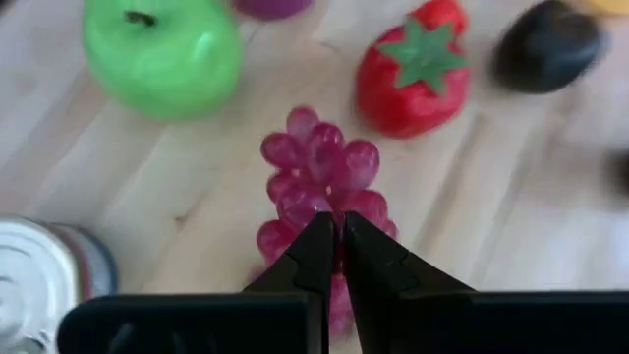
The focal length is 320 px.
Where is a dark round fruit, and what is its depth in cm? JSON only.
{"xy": [551, 45], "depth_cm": 19.1}
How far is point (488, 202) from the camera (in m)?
0.216
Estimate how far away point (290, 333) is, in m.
0.036
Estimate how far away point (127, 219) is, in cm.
19.6
